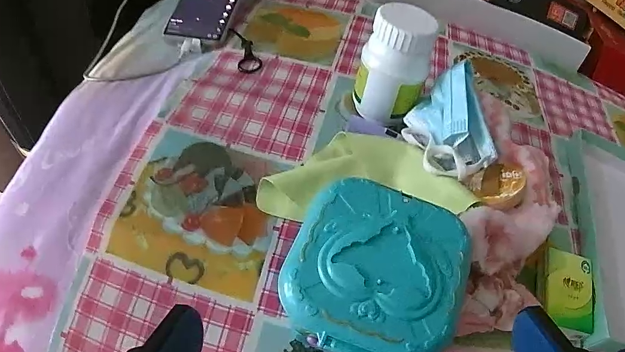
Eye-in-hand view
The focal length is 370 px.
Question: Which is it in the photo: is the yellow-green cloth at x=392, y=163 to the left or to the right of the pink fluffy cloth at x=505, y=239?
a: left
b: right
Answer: a

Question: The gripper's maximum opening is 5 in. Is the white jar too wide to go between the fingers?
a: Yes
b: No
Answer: b

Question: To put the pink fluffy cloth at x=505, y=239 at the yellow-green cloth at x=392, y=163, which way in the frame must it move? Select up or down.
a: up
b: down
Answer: a

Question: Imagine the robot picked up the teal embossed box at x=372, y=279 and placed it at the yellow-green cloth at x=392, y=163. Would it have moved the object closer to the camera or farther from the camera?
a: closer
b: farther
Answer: b

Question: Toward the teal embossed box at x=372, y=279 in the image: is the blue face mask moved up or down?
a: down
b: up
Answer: a

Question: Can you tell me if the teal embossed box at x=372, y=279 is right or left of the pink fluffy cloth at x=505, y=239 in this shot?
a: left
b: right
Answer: a

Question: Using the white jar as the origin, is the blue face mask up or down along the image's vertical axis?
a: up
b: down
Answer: b

